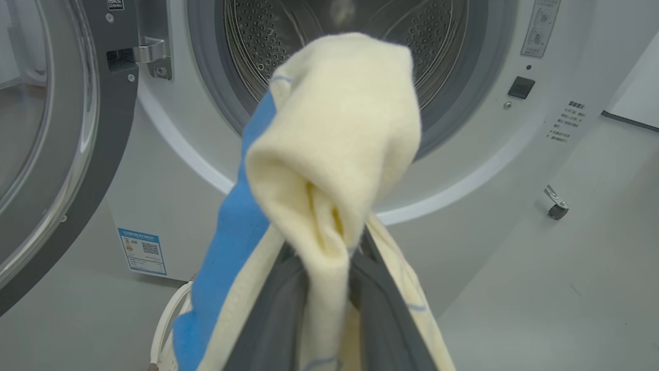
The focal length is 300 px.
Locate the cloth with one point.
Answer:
[335, 148]

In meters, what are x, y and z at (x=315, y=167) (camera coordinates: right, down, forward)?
(-0.004, -0.004, 0.075)

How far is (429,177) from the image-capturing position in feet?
1.355

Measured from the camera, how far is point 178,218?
44.6 cm

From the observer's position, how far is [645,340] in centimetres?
70.3

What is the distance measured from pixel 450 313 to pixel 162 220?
1.903 feet

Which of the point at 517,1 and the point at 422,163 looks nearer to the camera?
the point at 517,1

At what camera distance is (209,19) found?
0.982 ft

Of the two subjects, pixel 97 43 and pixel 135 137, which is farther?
pixel 135 137

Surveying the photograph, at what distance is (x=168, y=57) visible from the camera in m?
0.321

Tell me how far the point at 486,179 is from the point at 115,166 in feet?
1.440

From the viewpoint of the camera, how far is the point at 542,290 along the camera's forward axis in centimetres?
76.6

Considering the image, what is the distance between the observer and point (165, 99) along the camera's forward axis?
1.149 feet

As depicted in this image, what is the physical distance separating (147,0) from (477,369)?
74.1 centimetres

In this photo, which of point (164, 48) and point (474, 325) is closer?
point (164, 48)

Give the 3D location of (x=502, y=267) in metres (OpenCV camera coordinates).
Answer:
(0.453, 0.214, 0.797)

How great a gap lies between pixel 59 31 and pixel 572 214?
137.5 cm

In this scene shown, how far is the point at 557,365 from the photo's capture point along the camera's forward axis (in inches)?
23.80
